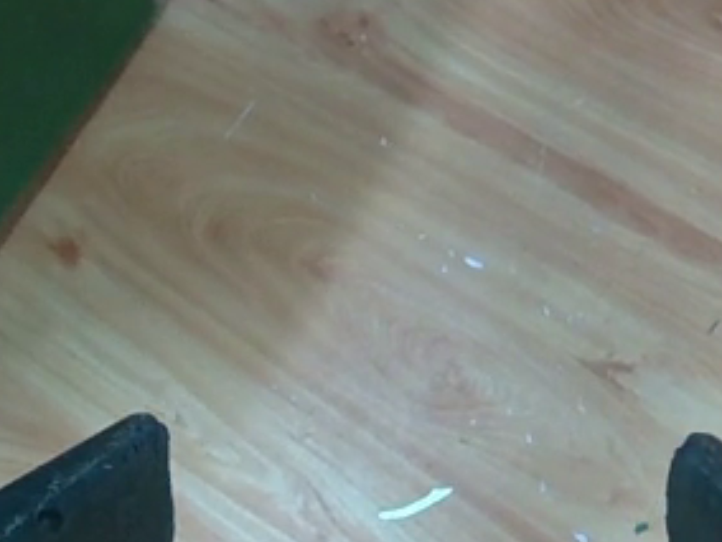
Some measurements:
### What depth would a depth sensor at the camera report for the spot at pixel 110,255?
53.0 centimeters

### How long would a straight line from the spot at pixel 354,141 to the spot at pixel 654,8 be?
14.5 centimeters

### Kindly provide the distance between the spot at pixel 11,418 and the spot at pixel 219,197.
14.5 centimeters

